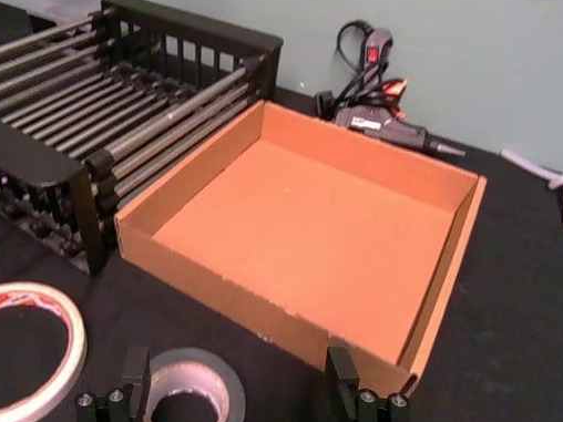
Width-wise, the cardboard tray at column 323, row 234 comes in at 20.1 centimetres.
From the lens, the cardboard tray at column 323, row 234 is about 33.8 centimetres away.
